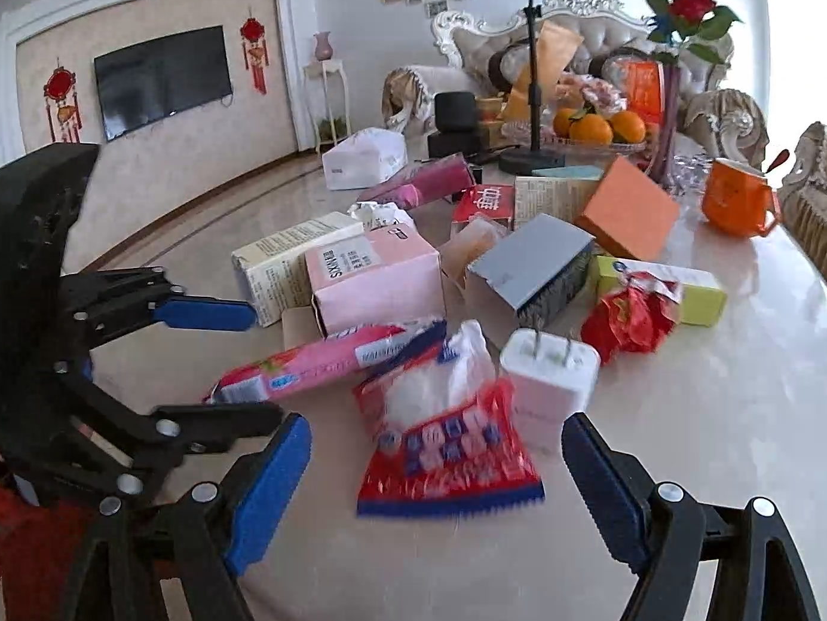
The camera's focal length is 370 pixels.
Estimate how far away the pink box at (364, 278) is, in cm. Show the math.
True size ≈ 7.4 cm
Edge pixels: (311, 286), (439, 269)
Apparent size = √((439 − 311)² + (286 − 269)²) = 129 px
Depth = focal length × true size / apparent size = 370 × 7.4 / 129 = 21.2 cm
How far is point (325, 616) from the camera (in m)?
0.099
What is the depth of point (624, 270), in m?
0.218
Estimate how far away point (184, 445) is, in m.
0.102
